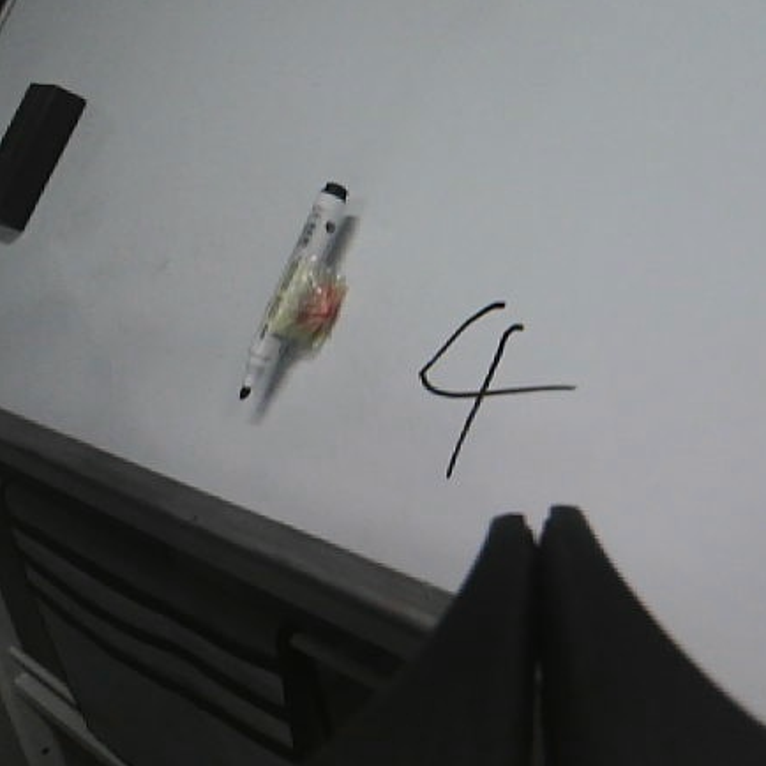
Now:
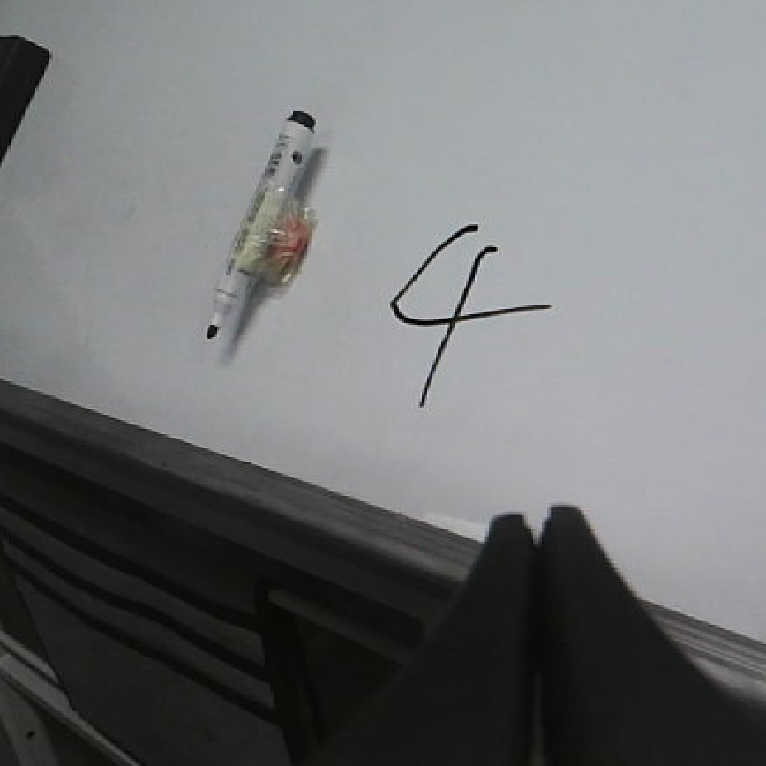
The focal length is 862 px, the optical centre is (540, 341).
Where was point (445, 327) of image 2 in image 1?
[472, 400]
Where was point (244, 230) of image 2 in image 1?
[277, 296]
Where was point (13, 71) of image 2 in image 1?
[48, 119]
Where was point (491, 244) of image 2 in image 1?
[518, 322]
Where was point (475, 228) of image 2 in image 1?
[502, 305]
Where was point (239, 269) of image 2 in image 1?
[272, 333]
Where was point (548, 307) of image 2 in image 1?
[572, 388]
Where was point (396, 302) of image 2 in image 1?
[424, 373]
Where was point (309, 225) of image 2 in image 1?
[340, 291]
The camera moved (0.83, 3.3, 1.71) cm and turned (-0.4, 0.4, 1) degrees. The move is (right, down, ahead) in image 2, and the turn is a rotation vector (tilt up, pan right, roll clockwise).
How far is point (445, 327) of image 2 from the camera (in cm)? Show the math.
In image 1: (472, 400)
Lens distortion: small
Corrected for the turn = (472, 400) rotated by (0.4, -0.4, -1) degrees = (467, 395)
Shift in y = 395 - 327 = 68 px
Pixels from centre = 395 - 341 = 54 px
Depth = (focal length * move down - pixels from centre * move ahead) / shift = (862 * 3.3 - 54 * 1.71) / 68 = (2844.6 - 92.34) / 68 = 2752.26 / 68 = 40.5 cm
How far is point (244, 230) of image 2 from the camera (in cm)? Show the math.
In image 1: (277, 296)
Lens distortion: small
Corrected for the turn = (277, 296) rotated by (0.4, -0.4, -1) degrees = (270, 295)
Shift in y = 295 - 230 = 65 px
Pixels from centre = 295 - 341 = -46 px
Depth = (focal length * move down - pixels from centre * move ahead) / shift = (862 * 3.3 - (-46) * 1.71) / 65 = (2844.6 - (-78.66)) / 65 = 2923.26 / 65 = 45.0 cm
